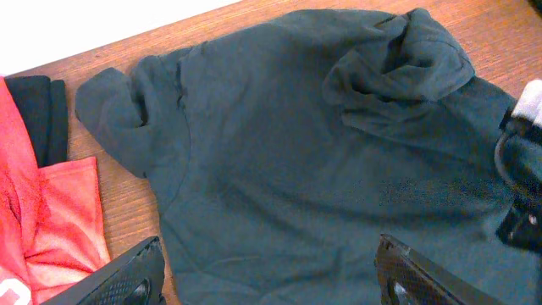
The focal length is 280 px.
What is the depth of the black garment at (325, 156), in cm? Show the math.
Real size ≈ 43.0 cm
Endpoints: (113, 156), (491, 156)
Apparent size = 491 - 113 = 378 px
Distance from the camera = focal length * real size / apparent size = 280 * 43.0 / 378 = 31.9 cm
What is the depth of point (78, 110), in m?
0.329
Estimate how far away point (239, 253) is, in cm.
27.9
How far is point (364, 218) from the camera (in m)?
0.289
